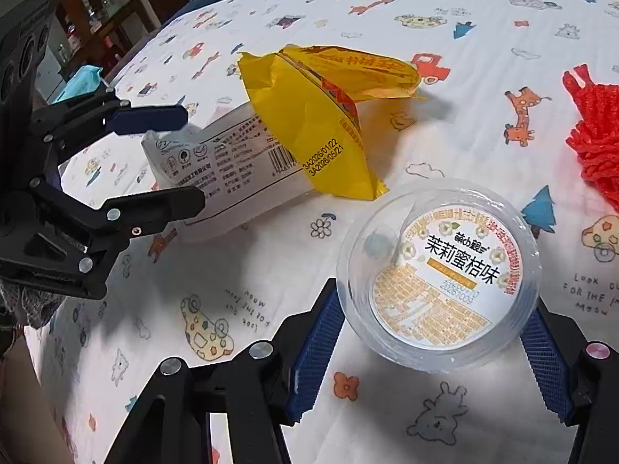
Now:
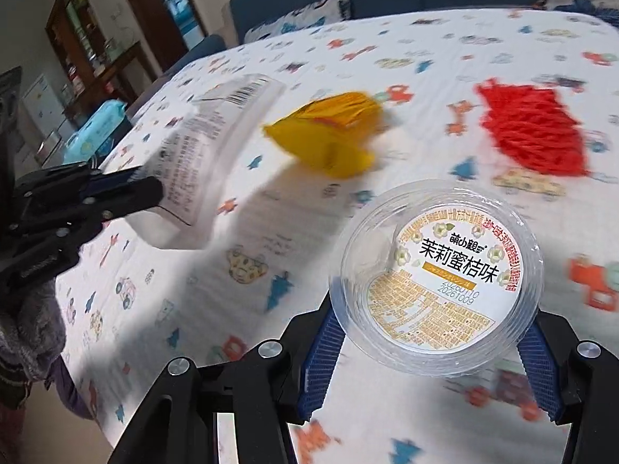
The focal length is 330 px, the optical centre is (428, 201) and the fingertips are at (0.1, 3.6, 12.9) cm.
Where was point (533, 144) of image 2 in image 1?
out of view
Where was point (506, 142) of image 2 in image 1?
[613, 182]
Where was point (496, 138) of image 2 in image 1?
[595, 170]
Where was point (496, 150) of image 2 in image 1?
[585, 181]
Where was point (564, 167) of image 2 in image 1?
out of view
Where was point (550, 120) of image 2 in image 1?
out of view
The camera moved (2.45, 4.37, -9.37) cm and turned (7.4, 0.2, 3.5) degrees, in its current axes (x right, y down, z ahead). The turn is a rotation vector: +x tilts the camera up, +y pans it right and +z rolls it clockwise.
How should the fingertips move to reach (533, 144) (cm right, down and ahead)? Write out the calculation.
Same point in image 1: out of view, so can't triangulate
Depth ~ 20.9 cm
Right of the camera ~ 7.0 cm
Down from the camera ~ -3.8 cm
From the fingertips = (right, down, depth) - fingertips = (7.0, -3.8, 20.9) - (0.1, 3.6, 12.9) = (6.9, -7.4, 8.0) cm
Would closing now pinch that exact spot? no
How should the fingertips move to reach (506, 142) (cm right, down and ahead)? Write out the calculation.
Same point in image 1: (613, 182)
Lens distortion: too large to triangulate
Depth ~ 22.4 cm
Right of the camera ~ 5.5 cm
Down from the camera ~ -4.1 cm
From the fingertips = (right, down, depth) - fingertips = (5.5, -4.1, 22.4) - (0.1, 3.6, 12.9) = (5.4, -7.7, 9.5) cm
Would closing now pinch that exact spot? no
